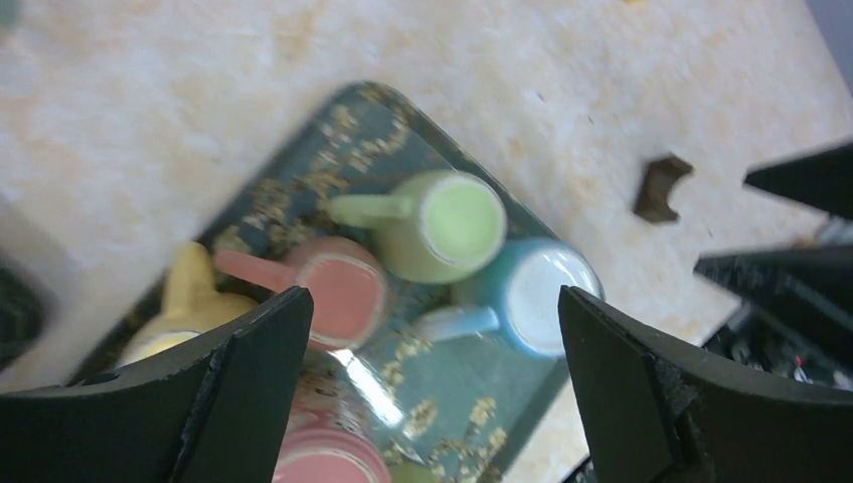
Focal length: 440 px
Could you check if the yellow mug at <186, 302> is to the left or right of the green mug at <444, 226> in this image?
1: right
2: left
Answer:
2
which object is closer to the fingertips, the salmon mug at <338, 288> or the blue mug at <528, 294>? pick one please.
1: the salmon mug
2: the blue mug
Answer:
1
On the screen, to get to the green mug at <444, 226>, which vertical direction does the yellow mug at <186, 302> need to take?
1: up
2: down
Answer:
1
